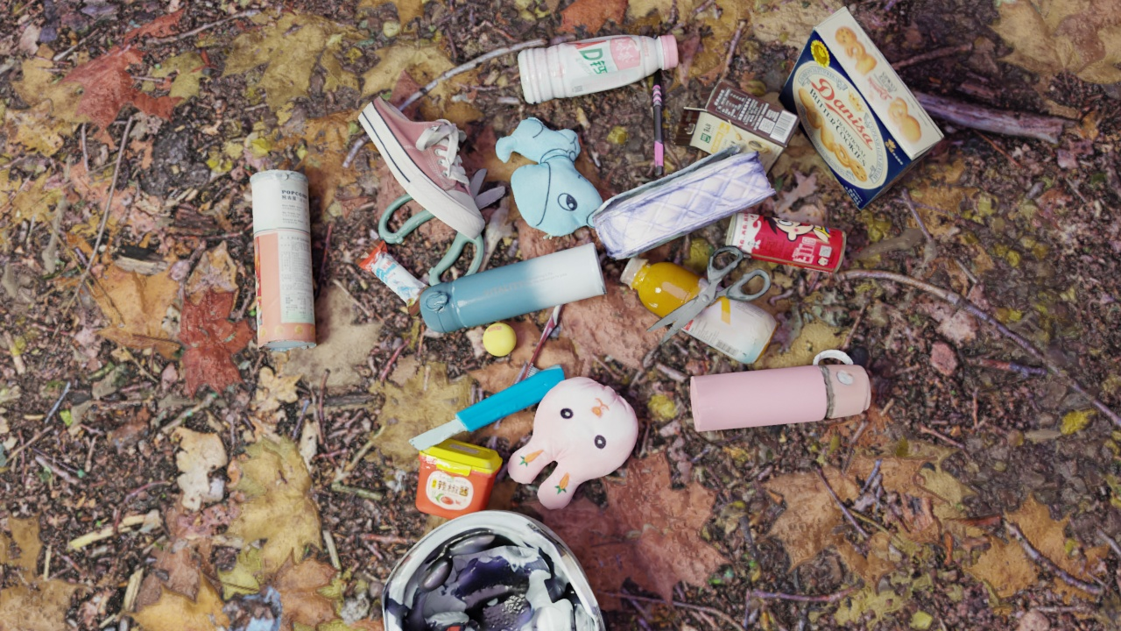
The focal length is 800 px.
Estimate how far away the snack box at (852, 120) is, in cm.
92.8
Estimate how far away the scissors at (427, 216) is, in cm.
101.4
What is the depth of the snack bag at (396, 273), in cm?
100.4
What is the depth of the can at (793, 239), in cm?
97.2
